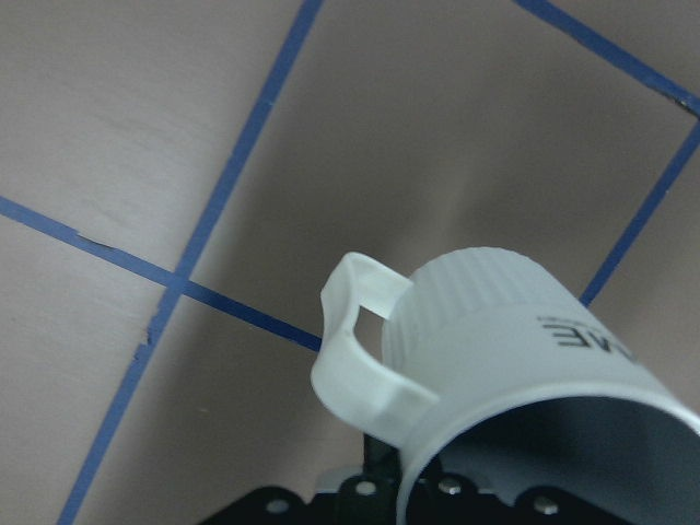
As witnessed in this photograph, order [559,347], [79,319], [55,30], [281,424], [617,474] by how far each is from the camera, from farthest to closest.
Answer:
[281,424], [79,319], [55,30], [617,474], [559,347]

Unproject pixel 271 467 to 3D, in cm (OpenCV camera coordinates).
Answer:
(-5.3, 13.2, 32.4)

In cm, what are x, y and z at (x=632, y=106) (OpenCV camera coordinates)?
(15.4, -8.6, 28.0)

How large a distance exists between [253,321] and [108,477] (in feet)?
0.46

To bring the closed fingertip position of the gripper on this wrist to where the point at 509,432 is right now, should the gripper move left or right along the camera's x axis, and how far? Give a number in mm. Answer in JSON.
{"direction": "right", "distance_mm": 45}

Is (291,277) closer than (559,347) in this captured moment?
No

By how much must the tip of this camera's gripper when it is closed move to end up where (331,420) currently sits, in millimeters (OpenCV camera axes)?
(-26, 42, 158)

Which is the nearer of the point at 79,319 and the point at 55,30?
the point at 55,30

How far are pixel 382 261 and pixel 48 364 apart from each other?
203 mm

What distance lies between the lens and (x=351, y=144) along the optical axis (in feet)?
0.90

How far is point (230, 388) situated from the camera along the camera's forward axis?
30.6 cm

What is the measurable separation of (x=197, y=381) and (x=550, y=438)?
0.20 meters

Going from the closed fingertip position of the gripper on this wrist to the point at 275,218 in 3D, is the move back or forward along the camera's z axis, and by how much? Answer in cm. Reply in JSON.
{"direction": "forward", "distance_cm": 12.0}

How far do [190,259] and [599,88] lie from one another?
24.5 centimetres

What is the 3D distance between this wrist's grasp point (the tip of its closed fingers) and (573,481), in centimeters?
6.4

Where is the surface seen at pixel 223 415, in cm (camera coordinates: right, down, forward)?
(-8.0, 9.4, 31.1)

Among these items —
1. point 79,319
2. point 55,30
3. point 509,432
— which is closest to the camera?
point 509,432

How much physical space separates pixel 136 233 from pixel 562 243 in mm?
243

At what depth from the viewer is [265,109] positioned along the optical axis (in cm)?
26.5

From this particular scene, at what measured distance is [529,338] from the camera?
0.13 meters

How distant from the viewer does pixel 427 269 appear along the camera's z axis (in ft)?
0.59

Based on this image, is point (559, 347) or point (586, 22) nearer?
point (559, 347)

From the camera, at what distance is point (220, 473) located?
32.2 cm

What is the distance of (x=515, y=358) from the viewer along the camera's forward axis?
12.2 cm

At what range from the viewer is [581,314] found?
0.15 meters

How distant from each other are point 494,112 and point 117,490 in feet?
1.06

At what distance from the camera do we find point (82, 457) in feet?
1.02
